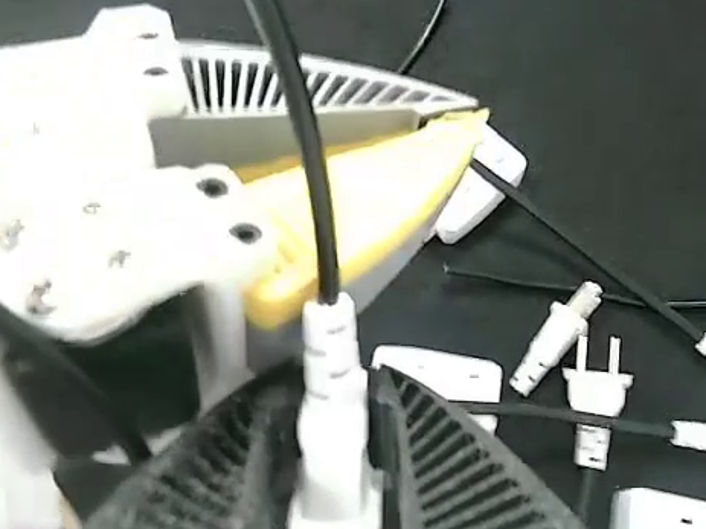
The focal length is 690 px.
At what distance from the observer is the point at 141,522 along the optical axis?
0.292 feet

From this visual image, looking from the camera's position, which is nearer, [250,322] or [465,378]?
[250,322]

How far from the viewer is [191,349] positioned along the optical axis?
10.4 centimetres

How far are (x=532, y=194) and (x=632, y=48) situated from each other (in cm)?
10.1

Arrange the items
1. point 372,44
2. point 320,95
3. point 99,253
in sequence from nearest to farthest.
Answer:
point 99,253 → point 320,95 → point 372,44

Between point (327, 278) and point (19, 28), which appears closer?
point (327, 278)

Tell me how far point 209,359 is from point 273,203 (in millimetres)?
26

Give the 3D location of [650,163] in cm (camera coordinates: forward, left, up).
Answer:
(32.4, -13.9, 4.7)

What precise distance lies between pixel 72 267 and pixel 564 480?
233 mm

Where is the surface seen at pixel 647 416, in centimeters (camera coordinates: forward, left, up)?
(28.0, -12.0, -6.2)

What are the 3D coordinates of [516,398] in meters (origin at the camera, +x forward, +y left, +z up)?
(0.282, -0.067, -0.055)

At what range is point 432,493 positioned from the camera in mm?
96

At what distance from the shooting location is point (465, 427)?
10.8cm

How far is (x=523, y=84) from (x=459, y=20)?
4.8cm

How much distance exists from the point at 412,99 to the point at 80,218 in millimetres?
74

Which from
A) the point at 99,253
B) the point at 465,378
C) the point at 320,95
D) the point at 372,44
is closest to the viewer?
the point at 99,253

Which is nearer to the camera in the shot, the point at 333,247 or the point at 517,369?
the point at 333,247

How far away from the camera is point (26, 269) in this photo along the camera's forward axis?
8.9 centimetres

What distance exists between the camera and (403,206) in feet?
0.37

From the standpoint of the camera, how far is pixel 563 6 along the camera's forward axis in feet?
1.18

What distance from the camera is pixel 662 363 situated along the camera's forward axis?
0.945ft

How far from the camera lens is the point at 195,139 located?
130 millimetres
